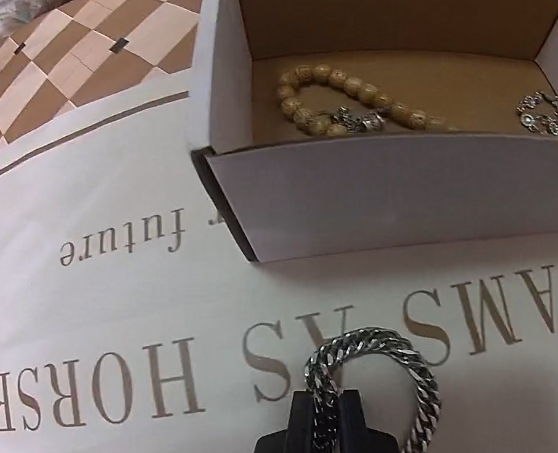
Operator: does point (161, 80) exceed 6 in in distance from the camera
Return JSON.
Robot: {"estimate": true}
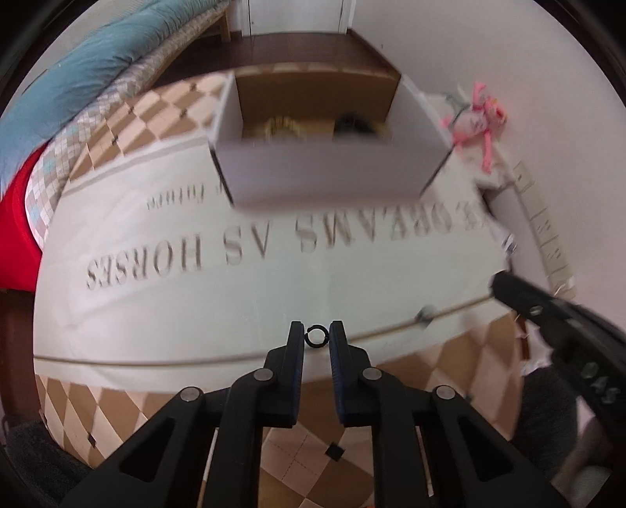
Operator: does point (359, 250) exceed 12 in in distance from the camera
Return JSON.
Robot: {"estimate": false}
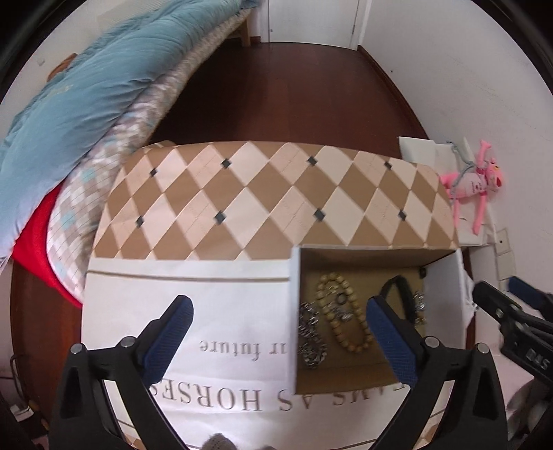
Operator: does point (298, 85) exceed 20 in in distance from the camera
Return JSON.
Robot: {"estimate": true}
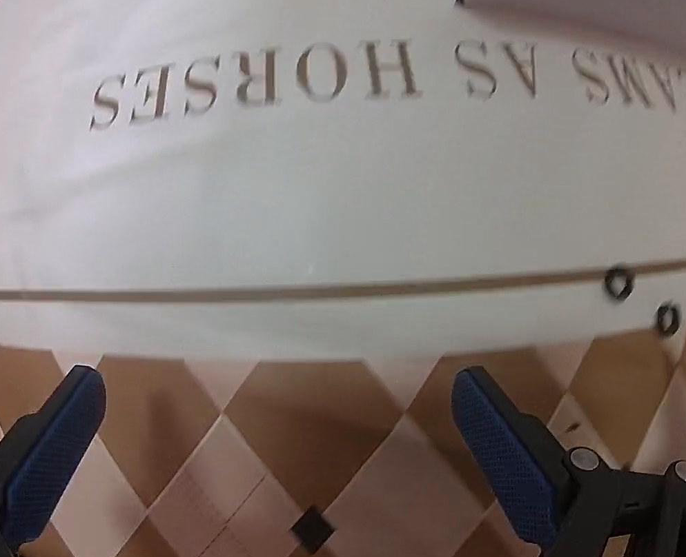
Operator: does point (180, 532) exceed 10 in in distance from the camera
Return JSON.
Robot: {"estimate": false}
